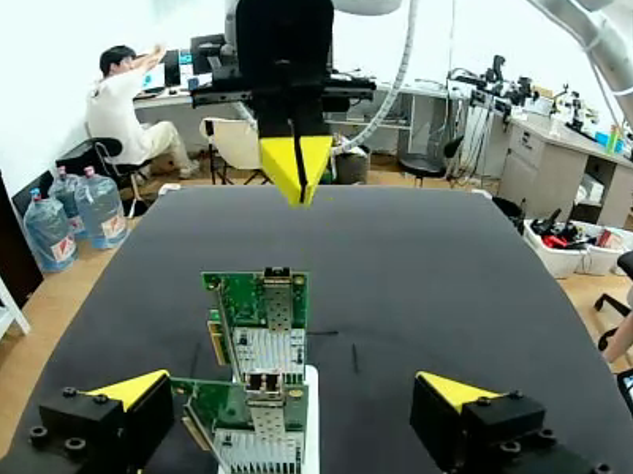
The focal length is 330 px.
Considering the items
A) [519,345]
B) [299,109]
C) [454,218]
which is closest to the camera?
[299,109]

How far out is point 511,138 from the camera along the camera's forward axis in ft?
5.766

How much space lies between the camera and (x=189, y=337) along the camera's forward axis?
332 mm

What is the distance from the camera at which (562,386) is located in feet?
0.894

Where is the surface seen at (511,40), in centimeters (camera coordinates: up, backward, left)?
(182.4, -228.1, -182.8)

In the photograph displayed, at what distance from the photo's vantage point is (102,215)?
5.277 feet

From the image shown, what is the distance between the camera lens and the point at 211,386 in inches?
5.17

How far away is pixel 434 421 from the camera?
85 millimetres

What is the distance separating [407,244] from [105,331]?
1.431 feet

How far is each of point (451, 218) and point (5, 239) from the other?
1886mm

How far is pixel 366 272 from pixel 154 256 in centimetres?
30.7

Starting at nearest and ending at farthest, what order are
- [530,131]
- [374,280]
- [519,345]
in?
[519,345]
[374,280]
[530,131]

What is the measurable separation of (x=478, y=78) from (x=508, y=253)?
7.140ft

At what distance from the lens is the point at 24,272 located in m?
1.265

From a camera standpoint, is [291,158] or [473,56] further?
[473,56]

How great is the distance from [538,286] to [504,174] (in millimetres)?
1793

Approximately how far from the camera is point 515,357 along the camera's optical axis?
12.34 inches

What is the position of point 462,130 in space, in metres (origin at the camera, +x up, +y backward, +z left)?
(0.845, -2.352, -1.158)

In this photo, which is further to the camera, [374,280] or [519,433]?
[374,280]

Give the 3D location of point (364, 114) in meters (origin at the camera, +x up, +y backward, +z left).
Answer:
(1.037, -2.671, -0.418)

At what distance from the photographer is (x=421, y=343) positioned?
33.7cm

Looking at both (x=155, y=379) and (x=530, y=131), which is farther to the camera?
(x=530, y=131)

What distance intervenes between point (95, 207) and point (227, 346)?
1794 millimetres
